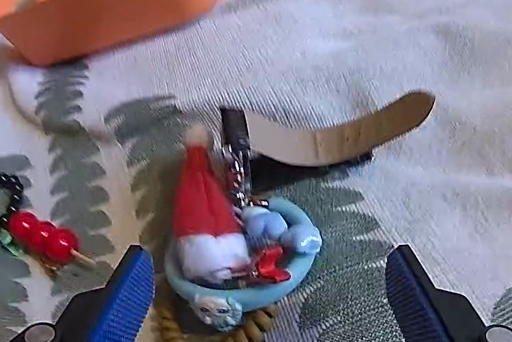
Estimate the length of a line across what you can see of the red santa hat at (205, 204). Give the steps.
True span: about 2.3 cm
Opposite edges: (173, 215), (227, 197)
Apparent span = sqrt((227 - 173)^2 + (215 - 197)^2) = 57 px
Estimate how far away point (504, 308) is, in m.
0.132
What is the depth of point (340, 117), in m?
0.208
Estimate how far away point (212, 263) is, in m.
0.150
